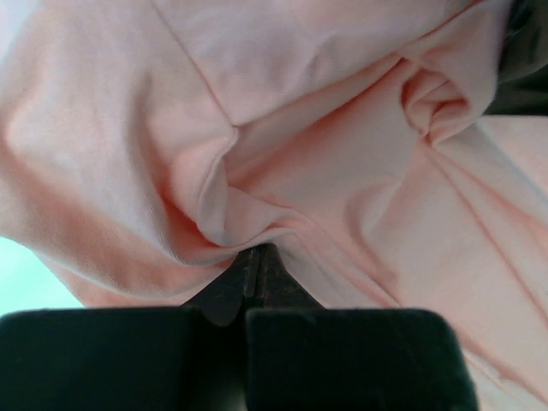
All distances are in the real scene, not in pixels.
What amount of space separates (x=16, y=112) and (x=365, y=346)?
0.15 meters

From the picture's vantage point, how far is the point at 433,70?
0.368ft

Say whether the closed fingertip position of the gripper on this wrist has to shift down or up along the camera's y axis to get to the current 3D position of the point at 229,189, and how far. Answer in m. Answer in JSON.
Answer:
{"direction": "up", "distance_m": 0.025}

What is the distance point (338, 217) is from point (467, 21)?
0.08 meters

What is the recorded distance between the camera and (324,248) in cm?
15.1

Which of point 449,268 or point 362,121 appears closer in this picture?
point 362,121

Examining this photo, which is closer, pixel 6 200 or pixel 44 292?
pixel 6 200

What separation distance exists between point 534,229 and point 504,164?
0.04 meters

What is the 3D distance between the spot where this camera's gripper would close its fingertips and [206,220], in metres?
0.03

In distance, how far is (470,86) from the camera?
0.357ft

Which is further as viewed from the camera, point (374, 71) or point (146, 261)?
point (146, 261)

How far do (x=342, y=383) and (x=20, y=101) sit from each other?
0.15 metres

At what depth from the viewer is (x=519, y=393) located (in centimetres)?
16.9

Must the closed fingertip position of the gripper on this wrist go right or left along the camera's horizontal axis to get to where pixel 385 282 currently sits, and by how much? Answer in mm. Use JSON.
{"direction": "right", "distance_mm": 56}

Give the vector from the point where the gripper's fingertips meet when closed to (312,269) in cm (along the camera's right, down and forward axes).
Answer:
(2.2, 1.1, 0.4)

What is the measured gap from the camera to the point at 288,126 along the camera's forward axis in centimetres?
12.5

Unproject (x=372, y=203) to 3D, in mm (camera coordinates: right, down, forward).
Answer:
(42, -3, 146)

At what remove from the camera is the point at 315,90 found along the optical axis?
11.4 cm

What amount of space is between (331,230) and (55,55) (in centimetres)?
12.7

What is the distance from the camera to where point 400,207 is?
14.8 cm

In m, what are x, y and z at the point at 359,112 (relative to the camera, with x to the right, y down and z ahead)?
(0.032, -0.038, 0.129)

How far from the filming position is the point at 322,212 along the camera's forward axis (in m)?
0.15

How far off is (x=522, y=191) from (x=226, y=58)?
132 mm

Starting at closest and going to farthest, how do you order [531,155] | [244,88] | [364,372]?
[364,372] → [244,88] → [531,155]

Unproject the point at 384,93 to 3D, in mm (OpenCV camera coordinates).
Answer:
(41, -44, 125)

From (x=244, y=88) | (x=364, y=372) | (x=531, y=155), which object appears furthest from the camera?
(x=531, y=155)

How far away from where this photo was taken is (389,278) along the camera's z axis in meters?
0.15
